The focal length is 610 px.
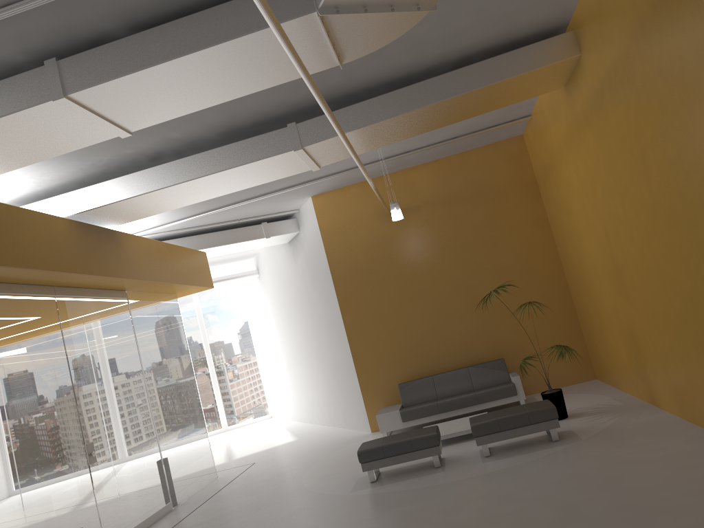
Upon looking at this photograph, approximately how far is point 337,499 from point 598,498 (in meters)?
3.10

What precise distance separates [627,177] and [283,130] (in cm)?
379

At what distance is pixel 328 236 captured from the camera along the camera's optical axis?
11418 mm

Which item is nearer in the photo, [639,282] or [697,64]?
[697,64]

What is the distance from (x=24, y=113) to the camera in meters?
4.82

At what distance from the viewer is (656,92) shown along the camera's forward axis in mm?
5041

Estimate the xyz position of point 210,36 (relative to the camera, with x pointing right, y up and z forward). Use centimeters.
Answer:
(-106, 170, 455)

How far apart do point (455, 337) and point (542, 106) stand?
4237 millimetres

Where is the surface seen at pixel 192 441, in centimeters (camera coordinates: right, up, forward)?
(-262, -290, 998)

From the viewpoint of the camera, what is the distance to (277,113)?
7143 millimetres

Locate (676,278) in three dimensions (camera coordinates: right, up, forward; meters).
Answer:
(3.04, -0.13, 5.71)

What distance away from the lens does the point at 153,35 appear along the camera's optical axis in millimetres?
4625

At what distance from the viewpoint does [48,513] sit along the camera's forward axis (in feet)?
21.1

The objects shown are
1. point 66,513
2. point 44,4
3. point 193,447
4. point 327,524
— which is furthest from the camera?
point 193,447

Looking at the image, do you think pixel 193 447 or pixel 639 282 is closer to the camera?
pixel 639 282

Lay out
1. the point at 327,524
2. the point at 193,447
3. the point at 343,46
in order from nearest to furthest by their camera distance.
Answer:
the point at 343,46, the point at 327,524, the point at 193,447

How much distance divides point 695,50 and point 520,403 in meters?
6.58

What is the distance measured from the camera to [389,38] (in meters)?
5.16

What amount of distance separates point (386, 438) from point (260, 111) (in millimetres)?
4266

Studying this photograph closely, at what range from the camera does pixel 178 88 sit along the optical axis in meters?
5.06

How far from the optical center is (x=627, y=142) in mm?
6014

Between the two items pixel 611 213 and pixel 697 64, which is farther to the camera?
pixel 611 213

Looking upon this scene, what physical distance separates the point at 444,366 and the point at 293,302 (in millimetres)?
4413
